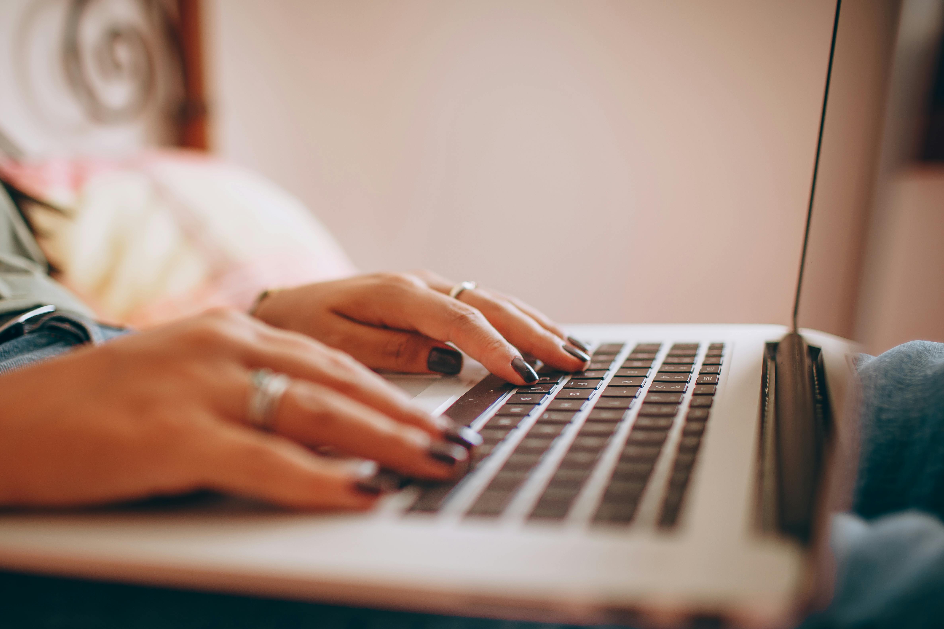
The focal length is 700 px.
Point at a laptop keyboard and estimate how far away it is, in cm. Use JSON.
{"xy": [587, 438], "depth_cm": 34.3}
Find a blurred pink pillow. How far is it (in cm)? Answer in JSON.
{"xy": [173, 232], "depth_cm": 80.1}
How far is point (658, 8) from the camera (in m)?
1.116
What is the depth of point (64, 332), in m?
0.480
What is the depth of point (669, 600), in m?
0.227
